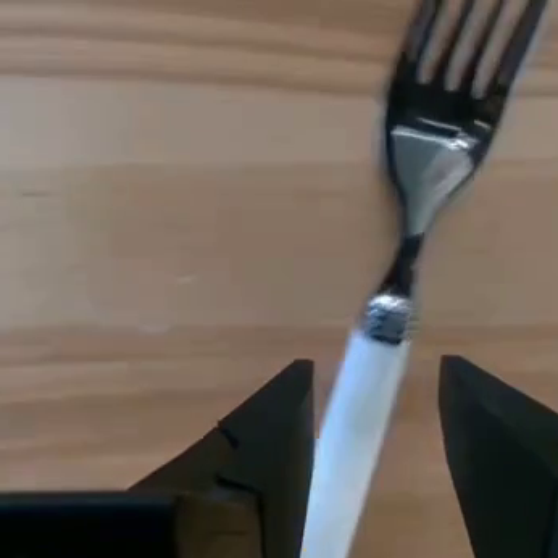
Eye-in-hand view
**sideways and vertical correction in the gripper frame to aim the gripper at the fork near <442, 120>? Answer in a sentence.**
To center the fork near <442, 120> on the tool axis, the gripper moves 1.1 centimeters right and 5.1 centimeters up.

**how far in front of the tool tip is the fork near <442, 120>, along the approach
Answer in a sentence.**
The remaining forward travel before the fingers are even with the fork near <442, 120> is 1.1 centimeters.

